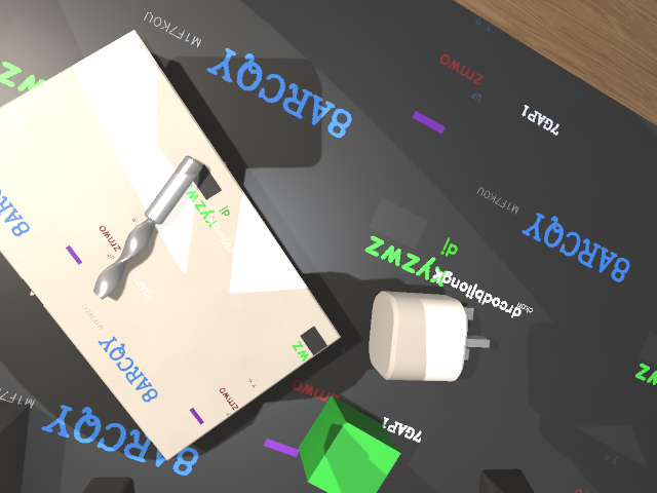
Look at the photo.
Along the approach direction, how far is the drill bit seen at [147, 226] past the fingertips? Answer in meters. For the fingertips to be even with the drill bit seen at [147, 226], the arm must advance 0.107 m.
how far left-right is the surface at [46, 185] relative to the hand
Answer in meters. The off-center distance of the surface at [46, 185] from the gripper centerline is 0.110 m to the left.
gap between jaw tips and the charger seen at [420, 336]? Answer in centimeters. Distance from the claw tips to the charger seen at [420, 336] is estimated at 12.8 cm.
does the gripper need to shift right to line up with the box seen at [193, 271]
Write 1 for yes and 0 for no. 0
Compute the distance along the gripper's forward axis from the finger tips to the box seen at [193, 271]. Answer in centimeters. The fingertips would draw even with the box seen at [193, 271] after a forward move of 11.3 cm.
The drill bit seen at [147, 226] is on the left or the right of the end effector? Aligning the TCP with the drill bit seen at [147, 226] requires a shift to the left.
